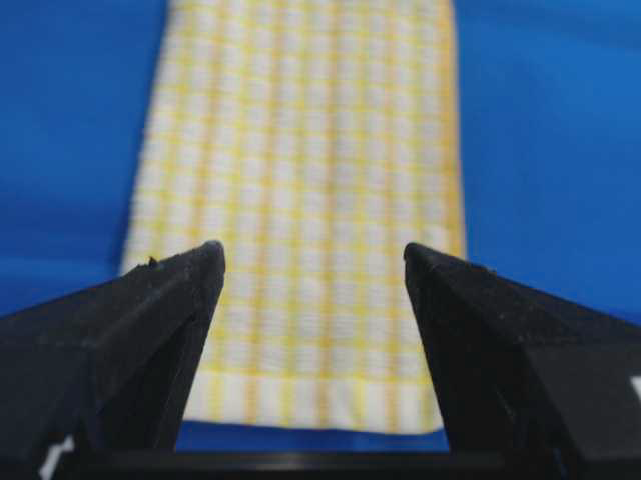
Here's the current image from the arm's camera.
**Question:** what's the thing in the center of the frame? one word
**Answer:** Cloth

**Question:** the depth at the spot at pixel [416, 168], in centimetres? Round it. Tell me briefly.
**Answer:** The spot at pixel [416, 168] has a depth from the camera of 28 cm.

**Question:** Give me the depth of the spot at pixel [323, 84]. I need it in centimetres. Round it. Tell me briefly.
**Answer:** Looking through the camera, the spot at pixel [323, 84] is about 29 cm away.

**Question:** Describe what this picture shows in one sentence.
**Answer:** A yellow and white checked cloth lies on a blue surface, with two black gripper fingers reaching in from the lower corners.

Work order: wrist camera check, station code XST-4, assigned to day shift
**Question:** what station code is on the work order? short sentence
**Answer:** The station code is XST-4.

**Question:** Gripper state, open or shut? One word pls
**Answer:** Open

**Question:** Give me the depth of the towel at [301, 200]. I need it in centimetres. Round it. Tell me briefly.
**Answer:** The towel at [301, 200] sits 27 cm from the camera.

